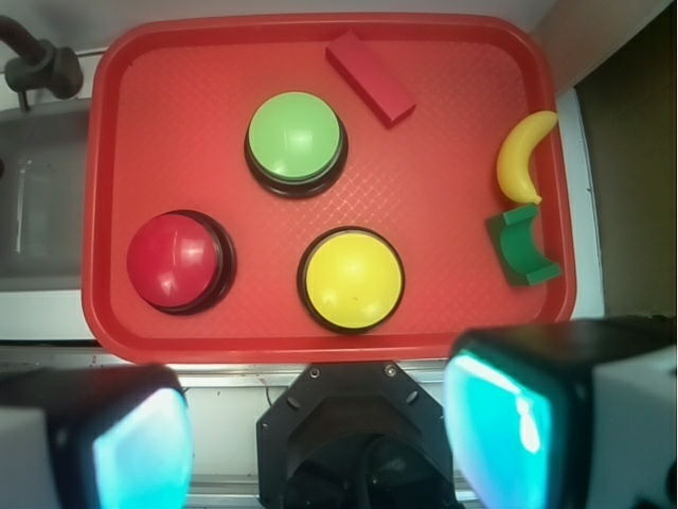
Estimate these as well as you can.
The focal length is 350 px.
Operator: the yellow button at (352, 279) how wide
I need it in millimeters. Answer in JSON.
Robot: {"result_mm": 79}
Operator: Give the depth of the small yellow toy banana at (524, 155) relative to the camera. I need it in millimeters. Answer in JSON.
Robot: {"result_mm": 277}
Operator: Please report the distance between the lens and the yellow button at (352, 279). I need it in millimeters. Answer in JSON.
Robot: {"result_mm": 255}
Operator: What's the z-distance of the green arch block at (520, 246) from the camera (millimeters)? Answer in JSON.
Robot: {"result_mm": 281}
